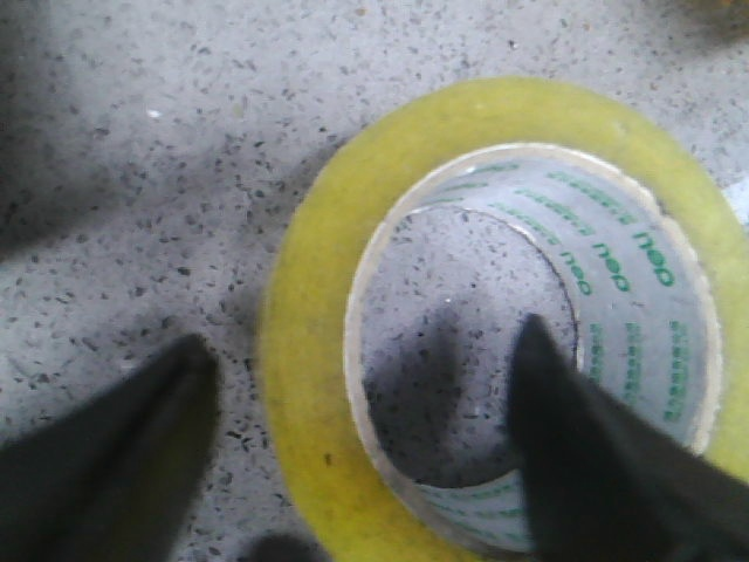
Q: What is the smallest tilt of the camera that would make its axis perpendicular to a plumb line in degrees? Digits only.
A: 74
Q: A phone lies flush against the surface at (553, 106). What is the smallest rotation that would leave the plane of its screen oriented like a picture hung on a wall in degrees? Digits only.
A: 87
